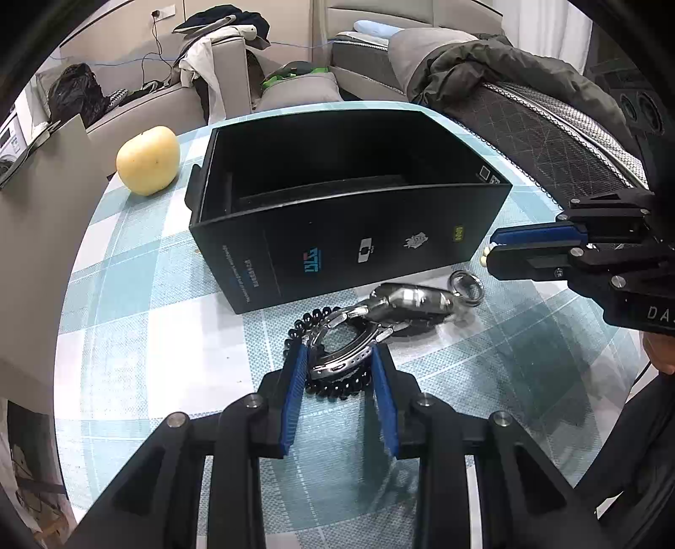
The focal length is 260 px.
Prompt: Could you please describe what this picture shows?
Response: A gripper reaches towards a shiny metal object and black beads beside an open black box on a checked tablecloth, with a pale yellow fruit and a second gripper nearby.

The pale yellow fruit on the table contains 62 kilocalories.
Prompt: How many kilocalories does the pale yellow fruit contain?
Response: The pale yellow fruit contains 62 kilocalories.

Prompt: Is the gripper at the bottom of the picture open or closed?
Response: It is open.

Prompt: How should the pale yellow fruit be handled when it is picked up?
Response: Gently, to avoid bruising it.

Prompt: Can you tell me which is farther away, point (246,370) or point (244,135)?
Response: point (244,135)

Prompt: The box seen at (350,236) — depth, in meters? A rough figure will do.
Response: 0.12 metres

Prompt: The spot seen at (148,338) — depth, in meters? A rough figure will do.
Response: 0.14 metres

